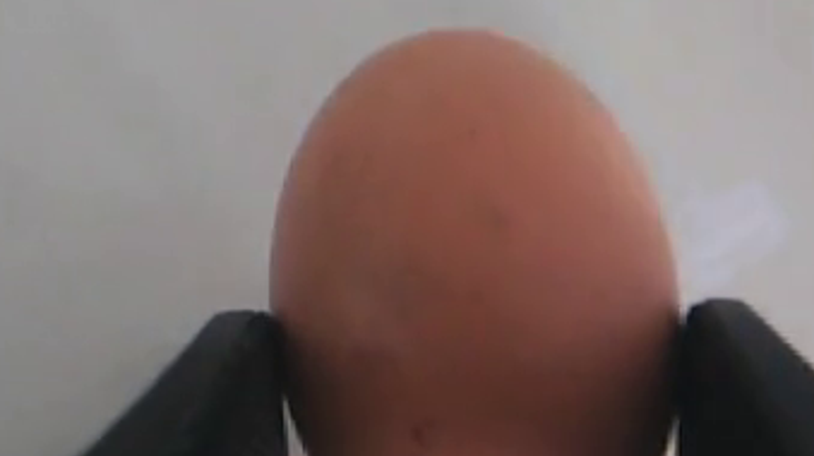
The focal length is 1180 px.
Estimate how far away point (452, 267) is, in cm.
10.4
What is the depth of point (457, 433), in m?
0.090
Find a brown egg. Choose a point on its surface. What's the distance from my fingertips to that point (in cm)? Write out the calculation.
Where the fingertips would meet: at (477, 399), depth ≈ 12.0 cm
Brown egg: at (474, 270), depth ≈ 10.3 cm
Forward = object depth - fingertip depth = 10.3 - 12.0 = -1.7 cm
Right of the fingertips ≈ -0.1 cm
Down from the fingertips ≈ -1.6 cm
Total distance = sqrt(forward^2 + right^2 + down^2) = sqrt((-1.7)^2 + (-0.1)^2 + (-1.6)^2) = 2.3 cm
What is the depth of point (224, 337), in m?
0.109
